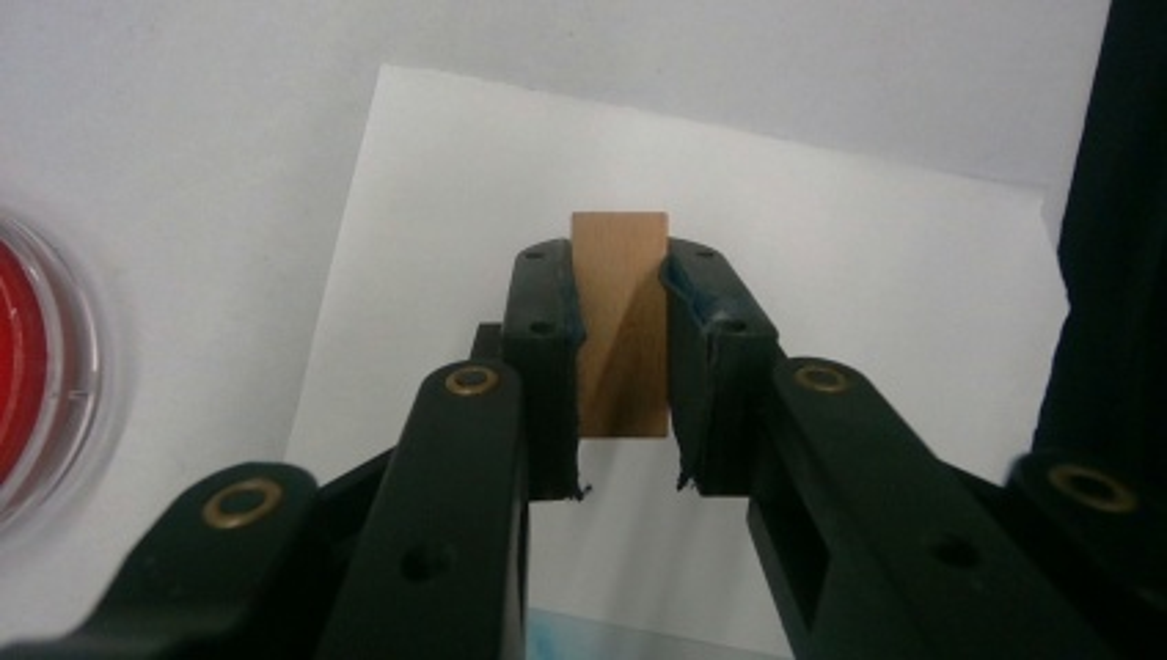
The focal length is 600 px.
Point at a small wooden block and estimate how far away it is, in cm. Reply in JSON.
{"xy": [617, 240], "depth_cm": 10.0}
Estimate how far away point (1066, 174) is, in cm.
13.3
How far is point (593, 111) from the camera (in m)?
0.136
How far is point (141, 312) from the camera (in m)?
0.132
